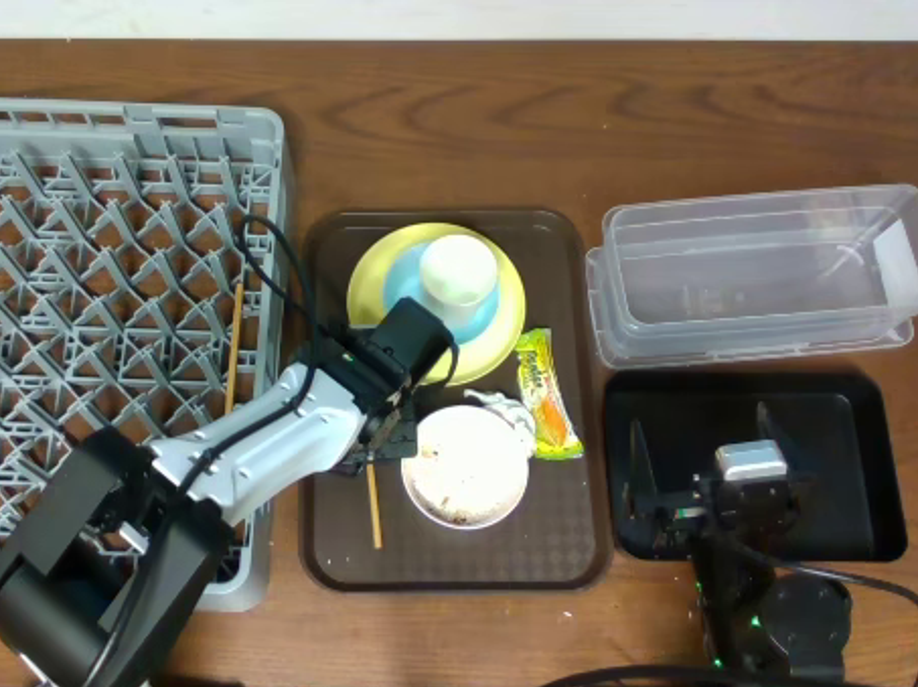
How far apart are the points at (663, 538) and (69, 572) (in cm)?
46.5
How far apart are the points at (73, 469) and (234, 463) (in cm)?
8.8
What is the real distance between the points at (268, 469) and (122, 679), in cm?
13.6
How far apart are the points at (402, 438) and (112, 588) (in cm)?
37.7
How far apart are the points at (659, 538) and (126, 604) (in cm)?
44.6
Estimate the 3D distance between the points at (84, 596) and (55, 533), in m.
0.04
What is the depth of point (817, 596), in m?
0.59
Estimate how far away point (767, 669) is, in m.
0.61
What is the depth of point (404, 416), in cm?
81.4
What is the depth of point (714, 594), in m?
0.68
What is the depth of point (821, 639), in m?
0.58
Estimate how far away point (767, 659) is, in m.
0.61
